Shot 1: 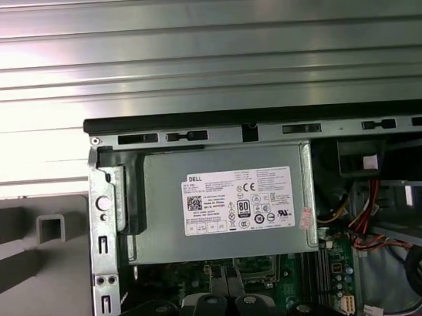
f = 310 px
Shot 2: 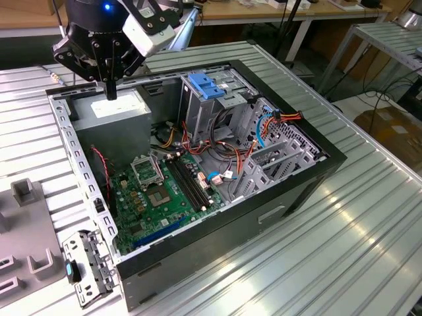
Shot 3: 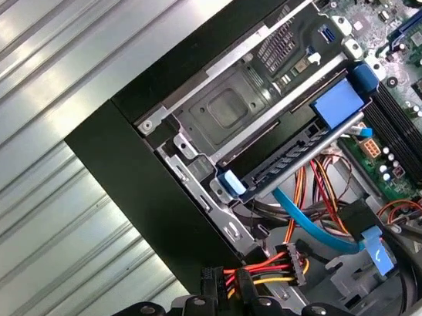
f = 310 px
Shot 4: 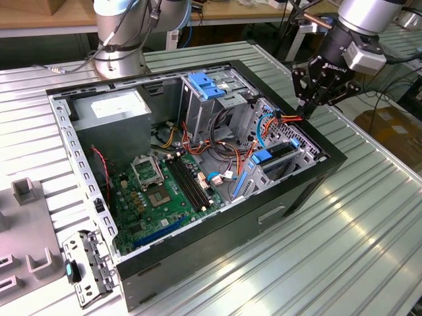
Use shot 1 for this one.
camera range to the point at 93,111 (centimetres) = 37
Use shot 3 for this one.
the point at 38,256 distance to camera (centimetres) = 34
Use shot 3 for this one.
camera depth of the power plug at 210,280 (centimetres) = 14
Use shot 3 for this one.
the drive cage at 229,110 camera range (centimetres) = 34
